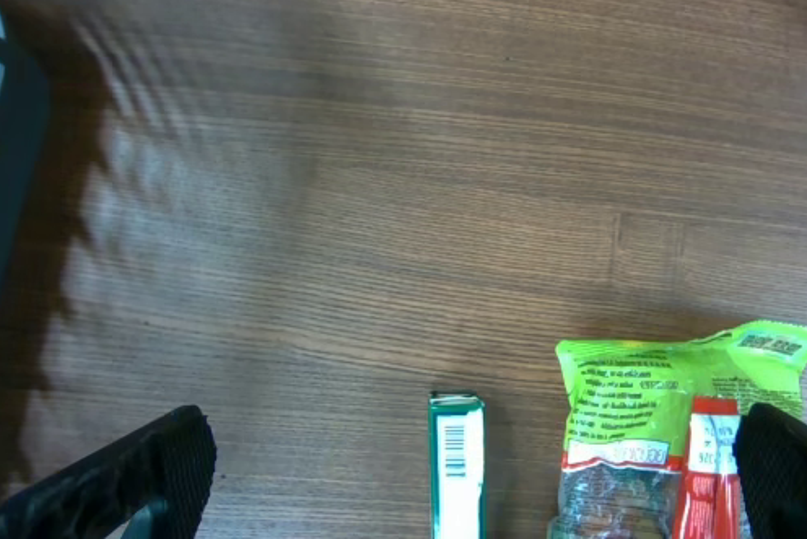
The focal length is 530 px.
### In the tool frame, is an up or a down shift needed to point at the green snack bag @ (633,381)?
down

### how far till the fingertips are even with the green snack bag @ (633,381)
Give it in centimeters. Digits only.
12

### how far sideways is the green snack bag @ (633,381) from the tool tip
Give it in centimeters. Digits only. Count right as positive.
+7

